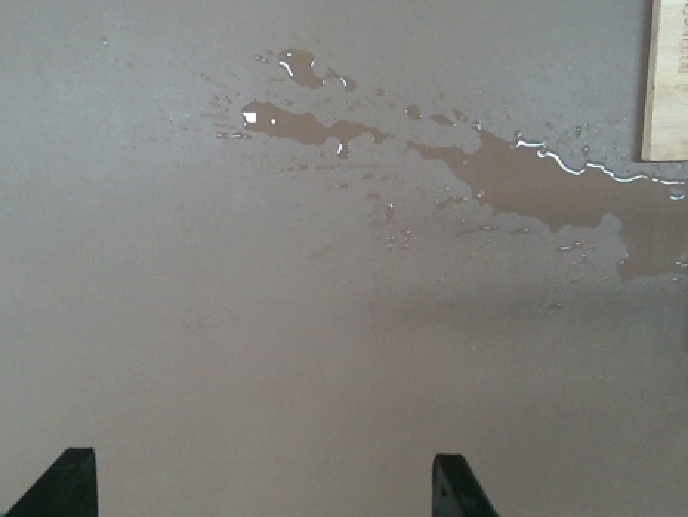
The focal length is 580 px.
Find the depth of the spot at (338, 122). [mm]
Approx. 591 millimeters
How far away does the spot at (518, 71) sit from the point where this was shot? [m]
Approx. 0.591 meters
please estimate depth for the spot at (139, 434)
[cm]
Approx. 64.0 centimeters
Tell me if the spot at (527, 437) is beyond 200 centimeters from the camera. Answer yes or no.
No
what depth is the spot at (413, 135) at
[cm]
Approx. 59.7 centimeters
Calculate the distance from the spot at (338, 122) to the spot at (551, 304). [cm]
Approx. 30.1 centimeters
